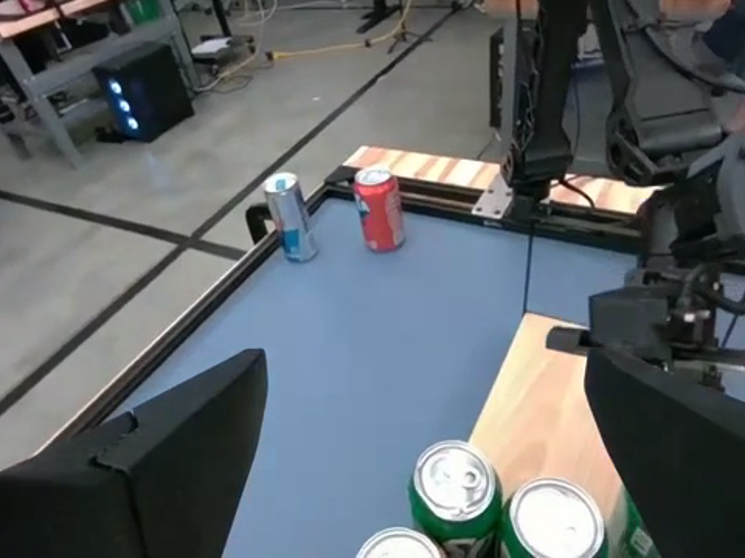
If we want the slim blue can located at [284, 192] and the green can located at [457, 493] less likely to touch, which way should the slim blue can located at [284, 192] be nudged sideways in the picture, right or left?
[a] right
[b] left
[b] left
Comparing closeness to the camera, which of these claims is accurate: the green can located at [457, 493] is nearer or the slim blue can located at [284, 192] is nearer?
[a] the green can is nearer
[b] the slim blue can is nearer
[a] the green can is nearer
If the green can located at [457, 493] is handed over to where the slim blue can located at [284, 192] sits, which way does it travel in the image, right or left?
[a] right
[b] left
[b] left
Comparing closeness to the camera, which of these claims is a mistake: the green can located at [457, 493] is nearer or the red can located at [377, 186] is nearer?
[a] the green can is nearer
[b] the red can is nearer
[b] the red can is nearer
